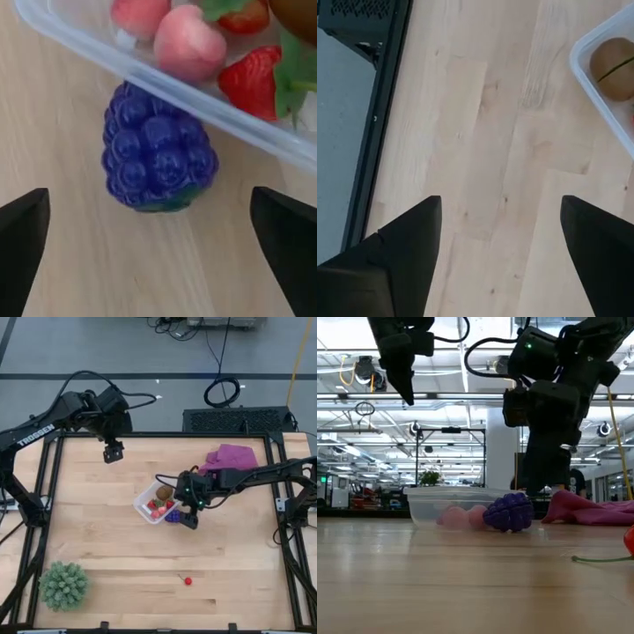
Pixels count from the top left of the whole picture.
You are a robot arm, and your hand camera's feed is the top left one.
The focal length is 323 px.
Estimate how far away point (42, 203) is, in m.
0.097
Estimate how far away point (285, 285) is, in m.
0.087
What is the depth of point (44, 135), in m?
0.189
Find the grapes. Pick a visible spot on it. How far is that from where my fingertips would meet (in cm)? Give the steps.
Where the fingertips would meet: pixel (149, 200), depth ≈ 10.9 cm
Grapes: pixel (156, 154), depth ≈ 12.1 cm
Forward = object depth − fingertip depth = 12.1 − 10.9 = 1.2 cm
Right of the fingertips ≈ 0.4 cm
Down from the fingertips ≈ -1.5 cm
Distance = √(forward² + right² + down²) = √(1.2² + 0.4² + (-1.5)²) = 2.0 cm
